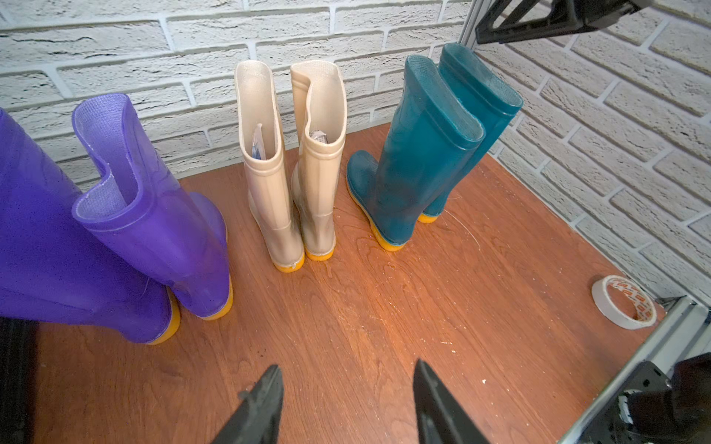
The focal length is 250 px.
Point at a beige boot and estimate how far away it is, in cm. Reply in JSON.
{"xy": [267, 195], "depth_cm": 26.2}
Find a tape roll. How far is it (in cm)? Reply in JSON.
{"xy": [643, 302], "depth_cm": 47.1}
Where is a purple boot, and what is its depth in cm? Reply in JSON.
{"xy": [159, 225], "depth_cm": 20.6}
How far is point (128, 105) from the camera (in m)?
0.24
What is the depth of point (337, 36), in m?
0.54
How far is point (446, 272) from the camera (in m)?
0.48
